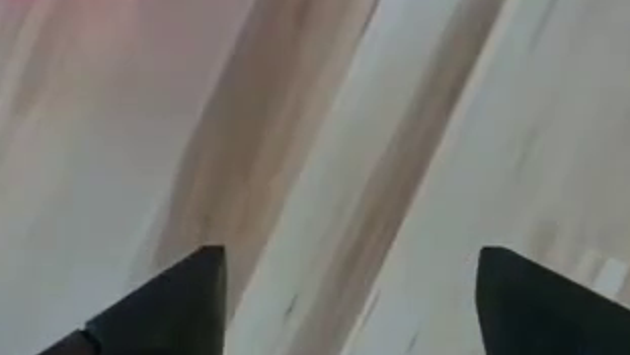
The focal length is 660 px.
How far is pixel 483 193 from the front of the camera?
25.8 centimetres

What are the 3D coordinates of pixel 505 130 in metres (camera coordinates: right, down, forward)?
(0.074, -0.018, 0.258)

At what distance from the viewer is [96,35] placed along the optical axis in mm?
255

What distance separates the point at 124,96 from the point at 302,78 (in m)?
0.07

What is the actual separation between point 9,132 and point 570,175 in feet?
0.73

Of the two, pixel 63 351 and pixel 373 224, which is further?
pixel 373 224

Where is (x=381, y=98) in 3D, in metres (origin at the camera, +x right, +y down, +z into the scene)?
(0.026, -0.031, 0.257)

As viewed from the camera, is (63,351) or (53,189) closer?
(63,351)

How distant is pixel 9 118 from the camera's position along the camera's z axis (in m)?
0.26

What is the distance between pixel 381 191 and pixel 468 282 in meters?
0.05

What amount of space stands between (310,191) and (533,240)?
89 mm

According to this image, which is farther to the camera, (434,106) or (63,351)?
(434,106)

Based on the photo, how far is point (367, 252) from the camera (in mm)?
259

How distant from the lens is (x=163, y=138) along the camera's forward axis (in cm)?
25.7

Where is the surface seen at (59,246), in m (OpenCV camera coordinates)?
(-0.101, 0.027, 0.258)

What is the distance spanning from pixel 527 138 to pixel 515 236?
3.8 cm

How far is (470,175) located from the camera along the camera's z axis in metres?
0.26

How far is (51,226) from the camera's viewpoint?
257mm

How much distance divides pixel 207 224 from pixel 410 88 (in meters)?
0.10

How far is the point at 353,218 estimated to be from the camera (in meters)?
0.26

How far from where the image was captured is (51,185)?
0.843ft
